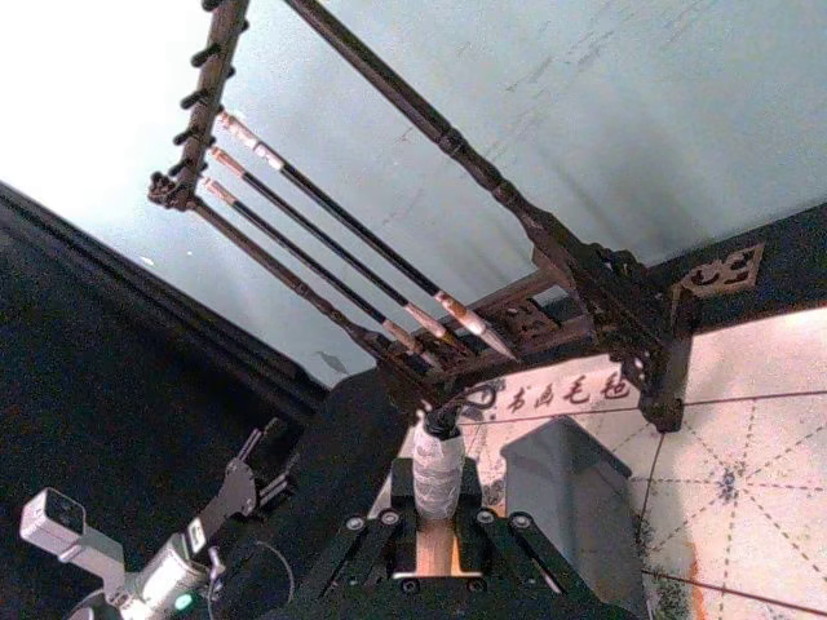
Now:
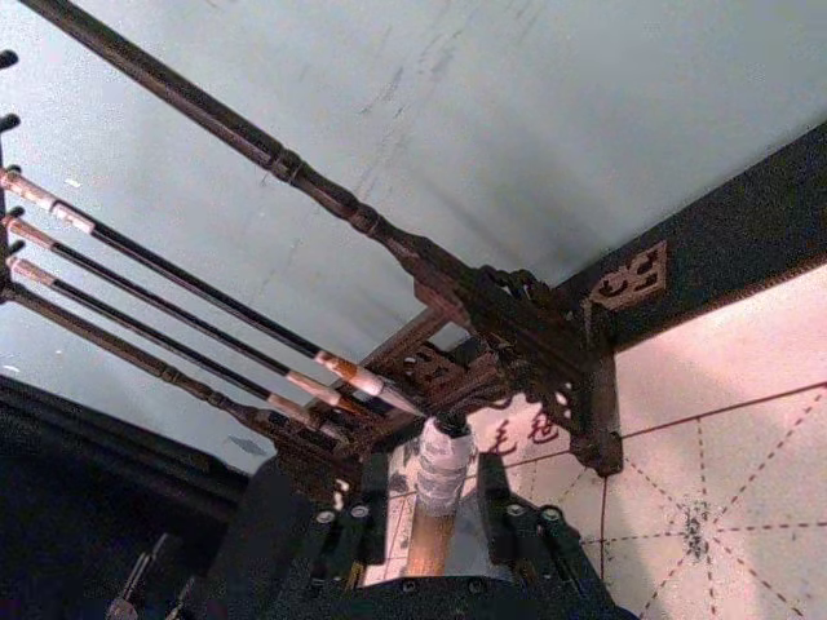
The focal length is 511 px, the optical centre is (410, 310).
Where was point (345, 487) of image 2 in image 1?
[429, 408]
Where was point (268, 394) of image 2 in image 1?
[383, 319]
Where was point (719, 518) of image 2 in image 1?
[751, 476]
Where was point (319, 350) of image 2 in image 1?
[439, 290]
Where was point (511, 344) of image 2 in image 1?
[605, 312]
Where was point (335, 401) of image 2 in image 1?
[440, 333]
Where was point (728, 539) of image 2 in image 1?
[755, 491]
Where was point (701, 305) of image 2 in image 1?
[781, 306]
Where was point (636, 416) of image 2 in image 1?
[700, 389]
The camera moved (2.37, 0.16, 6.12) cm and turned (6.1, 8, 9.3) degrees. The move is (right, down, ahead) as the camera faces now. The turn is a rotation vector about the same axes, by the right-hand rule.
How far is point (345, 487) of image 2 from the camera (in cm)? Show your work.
In image 1: (429, 408)
Lens distortion: small
Corrected for the turn = (429, 408) rotated by (-6.1, -8, -9.3) degrees = (378, 467)
Parallax in x = 378 - 345 = 33 px
Pixels from centre = 378 - 410 = -32 px
Depth = (focal length * move right - pixels from centre * move ahead) / parallax = (511 * 2.37 - (-32) * 6.12) / 33 = (1211.07 - (-195.84)) / 33 = 1406.91 / 33 = 42.6 cm
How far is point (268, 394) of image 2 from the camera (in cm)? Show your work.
In image 1: (383, 319)
Lens distortion: small
Corrected for the turn = (383, 319) rotated by (-6.1, -8, -9.3) degrees = (317, 384)
Parallax in x = 317 - 268 = 49 px
Pixels from centre = 317 - 410 = -93 px
Depth = (focal length * move right - pixels from centre * move ahead) / parallax = (511 * 2.37 - (-93) * 6.12) / 49 = (1211.07 - (-569.16)) / 49 = 1780.23 / 49 = 36.3 cm
